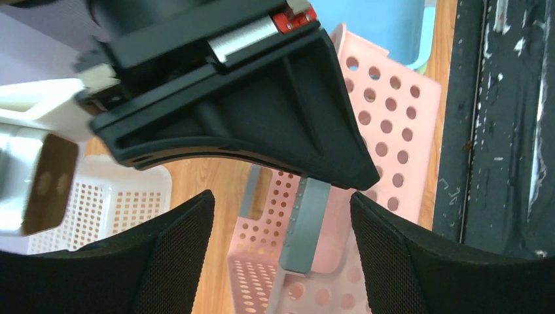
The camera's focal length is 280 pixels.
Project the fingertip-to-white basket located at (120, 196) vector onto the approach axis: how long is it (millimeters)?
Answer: About 166 mm.
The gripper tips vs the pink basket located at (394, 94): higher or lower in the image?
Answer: Lower.
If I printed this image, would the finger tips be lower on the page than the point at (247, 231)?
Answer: No.
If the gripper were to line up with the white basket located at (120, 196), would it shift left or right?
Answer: Left.
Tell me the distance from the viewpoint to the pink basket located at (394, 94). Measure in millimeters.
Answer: About 166 mm.
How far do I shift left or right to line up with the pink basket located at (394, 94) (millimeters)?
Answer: Right by 65 mm.
